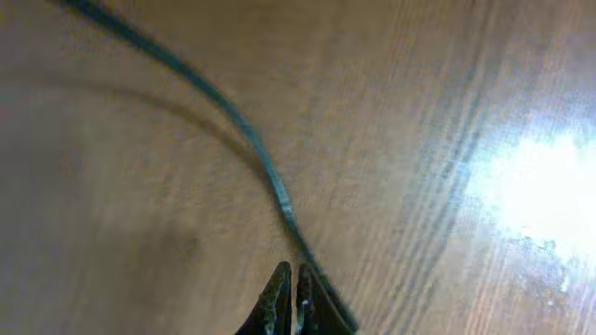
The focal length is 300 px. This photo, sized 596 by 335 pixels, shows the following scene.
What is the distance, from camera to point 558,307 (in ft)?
0.52

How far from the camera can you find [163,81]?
172 millimetres

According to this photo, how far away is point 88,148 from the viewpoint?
17.2 cm

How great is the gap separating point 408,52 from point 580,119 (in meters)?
0.10

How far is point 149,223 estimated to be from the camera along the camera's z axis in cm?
16.9

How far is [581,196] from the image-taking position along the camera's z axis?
0.523 ft

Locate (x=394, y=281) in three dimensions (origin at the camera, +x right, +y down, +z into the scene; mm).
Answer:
(53, 62, 162)

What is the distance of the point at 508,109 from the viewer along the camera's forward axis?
0.535 ft

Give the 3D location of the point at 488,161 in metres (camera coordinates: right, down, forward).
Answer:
(0.104, -0.003, 0.162)

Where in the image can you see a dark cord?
(240, 121)

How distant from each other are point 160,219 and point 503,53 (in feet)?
0.69

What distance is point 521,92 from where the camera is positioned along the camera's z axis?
0.535ft

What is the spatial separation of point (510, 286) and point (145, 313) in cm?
19.9

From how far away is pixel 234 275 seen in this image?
16.6 centimetres

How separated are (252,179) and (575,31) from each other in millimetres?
194
